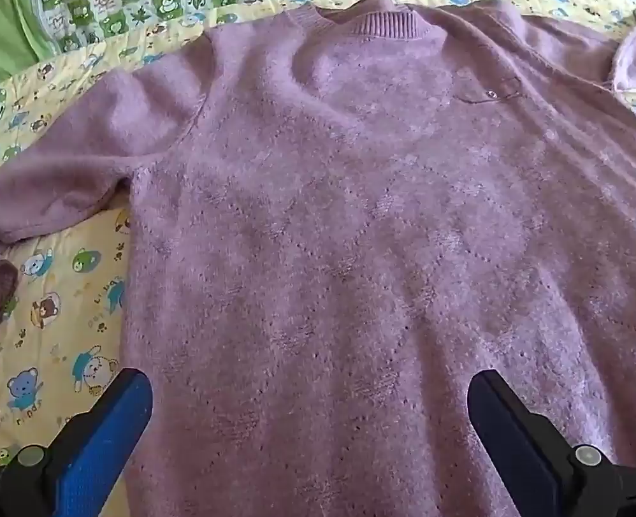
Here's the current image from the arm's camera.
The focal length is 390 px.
[INFO] distance between the spot at [195, 34] and the spot at [303, 336] (cm): 40.9
[INFO] distance between the spot at [201, 460] and the spot at [387, 72] (cm): 36.8
[INFO] distance between the spot at [355, 323] and the spot at [419, 162] (cm): 14.6
[INFO] how much farther the spot at [387, 72] is than the spot at [419, 162] (cm): 7.3
[INFO] the spot at [258, 142] depth (cm): 30.7
[INFO] the spot at [303, 336] z distance from camera (cm): 20.8
[INFO] farther one between the spot at [201, 460] and the spot at [195, 34]: spot at [195, 34]
